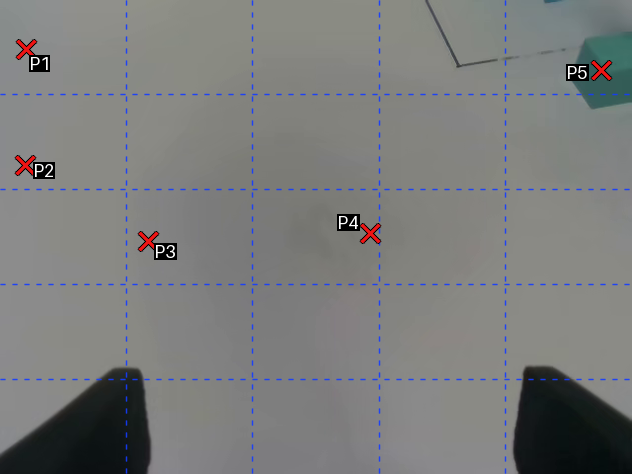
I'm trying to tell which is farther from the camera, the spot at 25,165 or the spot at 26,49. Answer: the spot at 26,49
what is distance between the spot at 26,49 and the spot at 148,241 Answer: 26.6cm
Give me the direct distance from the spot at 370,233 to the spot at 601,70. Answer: 22.4cm
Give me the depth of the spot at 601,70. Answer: 46.5cm
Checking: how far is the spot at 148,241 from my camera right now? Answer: 42.9cm
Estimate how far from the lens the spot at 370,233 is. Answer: 42.3cm
